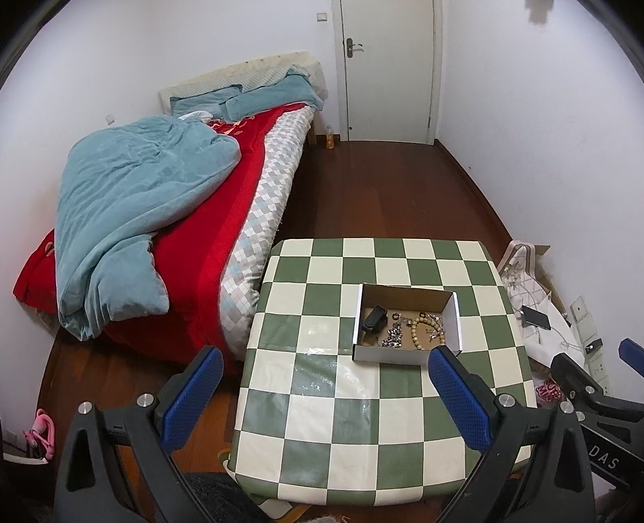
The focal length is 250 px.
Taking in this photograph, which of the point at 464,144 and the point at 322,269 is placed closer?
the point at 322,269

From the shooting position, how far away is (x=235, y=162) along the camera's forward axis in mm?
851

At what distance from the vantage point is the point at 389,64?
1598 mm

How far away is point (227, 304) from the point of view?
0.505m

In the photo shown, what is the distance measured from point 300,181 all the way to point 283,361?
149.9 cm

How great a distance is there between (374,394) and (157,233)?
0.676 meters

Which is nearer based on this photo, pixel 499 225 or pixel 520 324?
pixel 520 324

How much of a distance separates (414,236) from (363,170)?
0.769 metres

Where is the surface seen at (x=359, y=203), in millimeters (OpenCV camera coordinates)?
(223, -349, 1474)

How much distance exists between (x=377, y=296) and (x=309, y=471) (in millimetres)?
329

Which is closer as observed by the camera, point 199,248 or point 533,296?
point 199,248

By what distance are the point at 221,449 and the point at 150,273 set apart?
2.131 feet

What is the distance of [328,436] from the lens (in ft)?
1.055

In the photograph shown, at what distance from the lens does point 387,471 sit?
0.889 feet

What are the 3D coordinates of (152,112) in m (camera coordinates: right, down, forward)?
(-1.716, -1.548, 1.772)

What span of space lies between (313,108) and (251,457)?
200.1 centimetres

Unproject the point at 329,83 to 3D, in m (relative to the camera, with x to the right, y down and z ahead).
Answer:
(0.063, -1.563, 1.785)

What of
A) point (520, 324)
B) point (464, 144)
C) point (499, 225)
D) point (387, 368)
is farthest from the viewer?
point (464, 144)

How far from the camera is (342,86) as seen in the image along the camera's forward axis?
71.01 inches

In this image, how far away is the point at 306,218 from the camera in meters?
1.406

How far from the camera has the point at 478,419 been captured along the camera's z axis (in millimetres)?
59

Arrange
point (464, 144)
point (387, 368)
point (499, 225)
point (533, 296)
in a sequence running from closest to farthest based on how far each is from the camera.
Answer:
point (387, 368)
point (533, 296)
point (499, 225)
point (464, 144)

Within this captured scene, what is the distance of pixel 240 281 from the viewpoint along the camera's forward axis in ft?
1.778
